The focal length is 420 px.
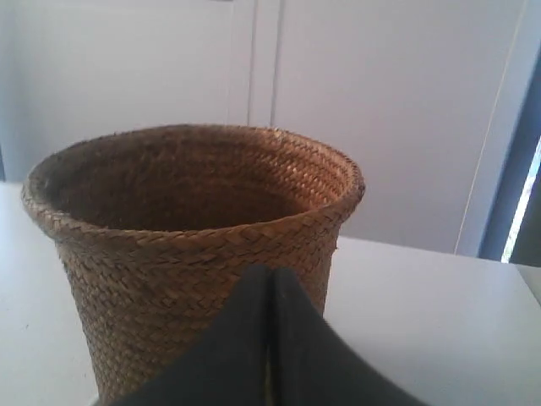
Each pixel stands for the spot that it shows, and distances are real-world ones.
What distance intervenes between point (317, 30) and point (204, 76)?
10.32 inches

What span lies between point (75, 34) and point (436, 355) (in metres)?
0.946

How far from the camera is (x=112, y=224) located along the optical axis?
1.338ft

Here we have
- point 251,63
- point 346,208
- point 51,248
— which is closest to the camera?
point 346,208

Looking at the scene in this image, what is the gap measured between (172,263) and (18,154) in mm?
1064

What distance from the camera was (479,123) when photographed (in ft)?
2.633

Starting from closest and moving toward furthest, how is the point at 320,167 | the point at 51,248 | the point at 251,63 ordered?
1. the point at 320,167
2. the point at 51,248
3. the point at 251,63

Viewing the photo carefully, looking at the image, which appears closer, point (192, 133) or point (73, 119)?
point (192, 133)

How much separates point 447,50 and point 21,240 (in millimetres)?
815

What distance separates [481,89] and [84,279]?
75.7cm

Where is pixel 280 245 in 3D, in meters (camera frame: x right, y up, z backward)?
(0.006, -0.036, -0.246)

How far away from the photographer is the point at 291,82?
2.830 feet

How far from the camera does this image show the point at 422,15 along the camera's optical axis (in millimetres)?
759

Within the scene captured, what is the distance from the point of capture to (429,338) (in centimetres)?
50.5

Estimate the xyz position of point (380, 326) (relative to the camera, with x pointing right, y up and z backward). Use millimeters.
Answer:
(139, -177, -523)

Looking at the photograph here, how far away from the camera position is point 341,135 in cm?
87.7

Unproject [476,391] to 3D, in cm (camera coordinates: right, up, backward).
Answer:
(21.3, -21.3, -43.4)

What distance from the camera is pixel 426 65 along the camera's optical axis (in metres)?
0.788

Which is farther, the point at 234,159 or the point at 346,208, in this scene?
the point at 234,159

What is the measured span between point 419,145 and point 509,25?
0.837ft

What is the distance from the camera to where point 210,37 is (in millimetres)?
877

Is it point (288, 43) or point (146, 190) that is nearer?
point (146, 190)

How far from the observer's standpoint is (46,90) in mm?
1019
